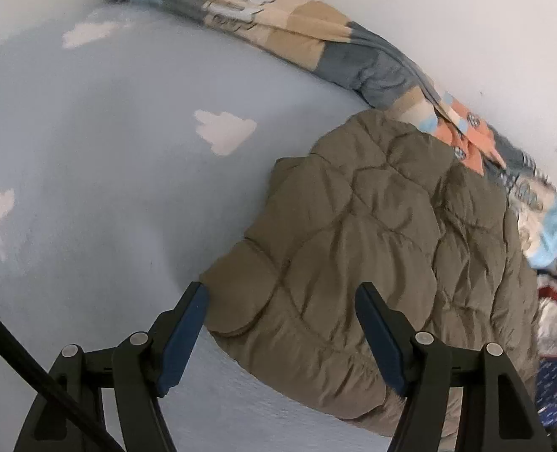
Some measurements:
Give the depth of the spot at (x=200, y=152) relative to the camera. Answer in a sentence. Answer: The z-distance from the camera to the spot at (x=200, y=152) is 25.7 centimetres.
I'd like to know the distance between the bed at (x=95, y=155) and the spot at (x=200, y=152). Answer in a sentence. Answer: distance from the bed at (x=95, y=155) to the spot at (x=200, y=152) is roughly 11.3 centimetres
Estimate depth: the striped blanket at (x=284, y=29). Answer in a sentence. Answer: Along the camera's viewing axis, the striped blanket at (x=284, y=29) is 39.8 centimetres out.
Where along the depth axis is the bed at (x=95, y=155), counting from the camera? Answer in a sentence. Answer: The picture puts the bed at (x=95, y=155) at a depth of 20.3 centimetres.
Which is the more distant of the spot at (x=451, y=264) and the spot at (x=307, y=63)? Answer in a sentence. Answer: Out of the spot at (x=451, y=264) and the spot at (x=307, y=63), the one further from the camera is the spot at (x=307, y=63).
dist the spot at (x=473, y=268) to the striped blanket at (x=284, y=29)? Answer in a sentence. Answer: A string stretched from the spot at (x=473, y=268) to the striped blanket at (x=284, y=29) would measure 50.0 centimetres.
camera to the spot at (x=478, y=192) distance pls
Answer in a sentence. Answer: From the lens, the spot at (x=478, y=192) is about 22.7 centimetres away.
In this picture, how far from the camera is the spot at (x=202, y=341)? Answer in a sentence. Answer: The spot at (x=202, y=341) has a depth from the camera of 17.2 centimetres.
